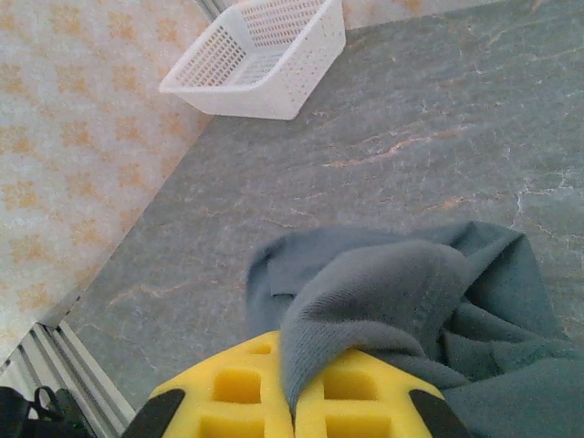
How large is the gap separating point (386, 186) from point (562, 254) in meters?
0.183

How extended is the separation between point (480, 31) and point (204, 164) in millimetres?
485

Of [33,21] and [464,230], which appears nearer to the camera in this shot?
[464,230]

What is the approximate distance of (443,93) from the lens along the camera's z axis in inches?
17.88

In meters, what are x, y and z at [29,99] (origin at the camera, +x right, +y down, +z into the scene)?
(-0.446, -0.196, 0.592)

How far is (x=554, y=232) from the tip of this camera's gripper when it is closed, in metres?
0.302

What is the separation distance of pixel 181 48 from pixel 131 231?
1.328 feet

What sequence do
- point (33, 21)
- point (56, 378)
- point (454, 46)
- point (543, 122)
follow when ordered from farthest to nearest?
point (33, 21), point (56, 378), point (454, 46), point (543, 122)

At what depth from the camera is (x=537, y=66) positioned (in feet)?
1.324

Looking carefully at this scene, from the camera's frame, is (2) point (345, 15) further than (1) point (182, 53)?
No

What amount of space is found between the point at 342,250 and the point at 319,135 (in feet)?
0.692

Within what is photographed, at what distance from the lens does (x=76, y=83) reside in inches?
25.04

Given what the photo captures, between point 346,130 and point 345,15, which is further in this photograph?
point 345,15

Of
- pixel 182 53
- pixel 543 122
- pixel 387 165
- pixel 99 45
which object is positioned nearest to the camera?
pixel 543 122

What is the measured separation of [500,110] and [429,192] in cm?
12.5

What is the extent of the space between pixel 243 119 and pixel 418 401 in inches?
26.47

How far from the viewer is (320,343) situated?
0.243 feet

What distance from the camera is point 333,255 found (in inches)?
15.77

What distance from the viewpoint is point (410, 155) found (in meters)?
0.426

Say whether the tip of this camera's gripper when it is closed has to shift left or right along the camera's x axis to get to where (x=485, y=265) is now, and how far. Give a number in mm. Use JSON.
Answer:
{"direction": "right", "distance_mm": 144}

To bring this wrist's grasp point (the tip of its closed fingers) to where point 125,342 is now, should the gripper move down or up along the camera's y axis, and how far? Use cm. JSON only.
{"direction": "down", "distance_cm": 14.5}

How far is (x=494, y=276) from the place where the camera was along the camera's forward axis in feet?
0.883

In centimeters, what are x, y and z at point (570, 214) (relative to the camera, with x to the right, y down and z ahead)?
(23.5, -0.1, 30.1)

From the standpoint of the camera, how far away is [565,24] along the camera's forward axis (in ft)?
1.367

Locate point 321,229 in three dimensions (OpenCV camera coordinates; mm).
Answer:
(31, 16, 432)

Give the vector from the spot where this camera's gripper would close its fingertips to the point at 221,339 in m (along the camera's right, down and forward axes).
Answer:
(-0.088, 0.110, 0.325)

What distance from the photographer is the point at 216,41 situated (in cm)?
77.1
